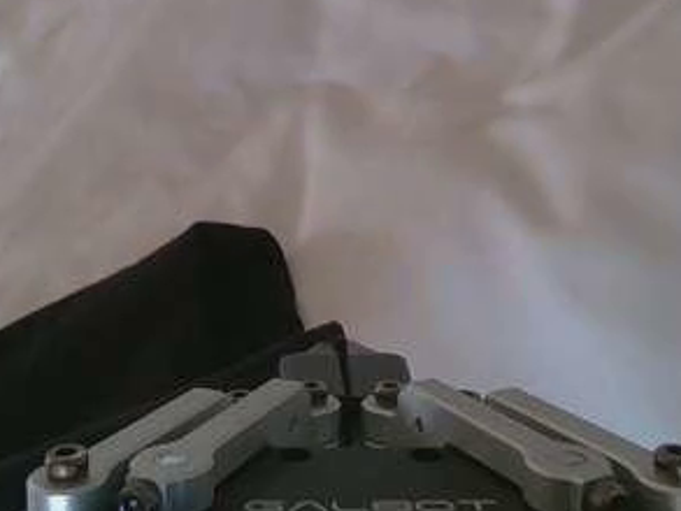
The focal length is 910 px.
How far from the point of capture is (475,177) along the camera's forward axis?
0.351 m

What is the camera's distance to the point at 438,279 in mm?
322

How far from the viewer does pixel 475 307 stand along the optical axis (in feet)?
0.990

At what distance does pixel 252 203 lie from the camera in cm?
42.1

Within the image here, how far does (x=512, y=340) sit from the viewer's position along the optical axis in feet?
0.932

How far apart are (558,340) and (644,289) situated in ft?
0.095

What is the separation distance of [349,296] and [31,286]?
182 millimetres

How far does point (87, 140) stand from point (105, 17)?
0.160 meters

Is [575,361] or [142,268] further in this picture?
[142,268]

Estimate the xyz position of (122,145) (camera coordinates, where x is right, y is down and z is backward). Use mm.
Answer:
(-124, -63, -508)

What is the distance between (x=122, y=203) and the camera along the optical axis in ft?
1.533

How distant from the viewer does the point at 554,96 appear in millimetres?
364

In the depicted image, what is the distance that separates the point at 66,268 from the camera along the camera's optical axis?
1.443ft

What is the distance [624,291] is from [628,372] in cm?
2.8

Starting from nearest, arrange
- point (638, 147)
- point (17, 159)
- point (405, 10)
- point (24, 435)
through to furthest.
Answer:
point (638, 147), point (24, 435), point (405, 10), point (17, 159)

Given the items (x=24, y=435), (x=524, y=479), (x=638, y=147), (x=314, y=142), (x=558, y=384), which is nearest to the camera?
(x=524, y=479)

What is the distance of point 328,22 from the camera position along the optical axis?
51.0 centimetres

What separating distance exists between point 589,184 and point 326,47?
0.222m

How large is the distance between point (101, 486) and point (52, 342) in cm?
26.2

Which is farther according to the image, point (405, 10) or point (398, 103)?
point (405, 10)

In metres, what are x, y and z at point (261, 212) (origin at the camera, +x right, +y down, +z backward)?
(-0.036, -0.020, -0.411)

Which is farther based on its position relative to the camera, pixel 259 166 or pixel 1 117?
pixel 1 117

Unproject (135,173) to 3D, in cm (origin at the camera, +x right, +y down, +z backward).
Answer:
(-11.0, -4.4, -48.3)
